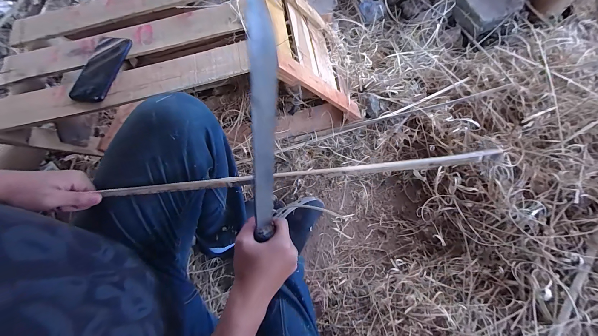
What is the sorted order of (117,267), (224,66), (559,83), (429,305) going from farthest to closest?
(559,83) > (429,305) > (224,66) > (117,267)

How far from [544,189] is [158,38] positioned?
966mm

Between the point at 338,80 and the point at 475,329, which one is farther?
the point at 338,80

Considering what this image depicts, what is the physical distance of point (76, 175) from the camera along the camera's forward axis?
1.221 ft

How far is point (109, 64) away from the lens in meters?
0.531

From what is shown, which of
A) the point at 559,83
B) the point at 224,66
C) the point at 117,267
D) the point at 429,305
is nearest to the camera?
the point at 117,267

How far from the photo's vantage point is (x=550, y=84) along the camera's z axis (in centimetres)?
68.7

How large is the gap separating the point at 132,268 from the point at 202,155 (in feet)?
0.592

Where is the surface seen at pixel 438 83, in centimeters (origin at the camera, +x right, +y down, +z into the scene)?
(43.3, -26.4, 78.8)

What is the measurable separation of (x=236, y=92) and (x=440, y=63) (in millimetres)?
648

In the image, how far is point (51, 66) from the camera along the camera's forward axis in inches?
22.21

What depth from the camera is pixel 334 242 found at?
2.286ft

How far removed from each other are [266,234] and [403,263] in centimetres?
48.5

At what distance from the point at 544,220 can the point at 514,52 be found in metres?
0.516

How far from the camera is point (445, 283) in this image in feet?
2.089

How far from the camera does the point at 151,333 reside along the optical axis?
306 mm

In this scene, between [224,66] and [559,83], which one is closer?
[224,66]

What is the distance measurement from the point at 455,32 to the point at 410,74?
0.859ft

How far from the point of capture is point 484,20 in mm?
838

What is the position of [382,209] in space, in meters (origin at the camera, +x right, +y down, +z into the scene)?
(0.246, 0.122, 0.746)

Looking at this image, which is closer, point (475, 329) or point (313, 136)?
point (475, 329)

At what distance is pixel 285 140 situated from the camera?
0.773 meters

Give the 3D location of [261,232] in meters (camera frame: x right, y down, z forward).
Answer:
(-0.051, 0.087, 0.342)
